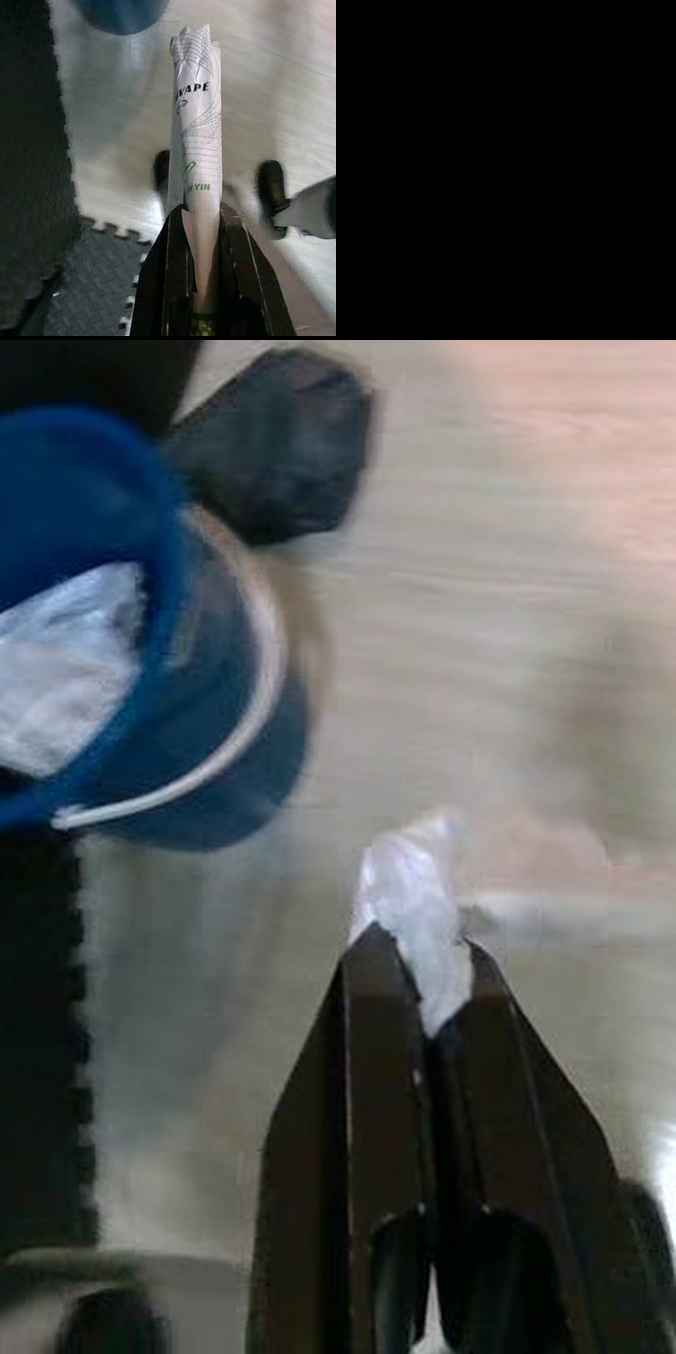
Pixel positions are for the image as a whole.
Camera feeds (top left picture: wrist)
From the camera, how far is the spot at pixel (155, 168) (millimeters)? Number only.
683
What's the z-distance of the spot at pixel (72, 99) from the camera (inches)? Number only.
26.2
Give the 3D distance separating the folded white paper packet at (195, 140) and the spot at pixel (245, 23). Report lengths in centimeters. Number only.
68.1
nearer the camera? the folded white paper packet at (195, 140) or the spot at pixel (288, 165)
folded white paper packet at (195, 140)
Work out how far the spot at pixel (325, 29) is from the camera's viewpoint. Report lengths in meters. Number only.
0.686
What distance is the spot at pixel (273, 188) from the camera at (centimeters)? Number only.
63.2
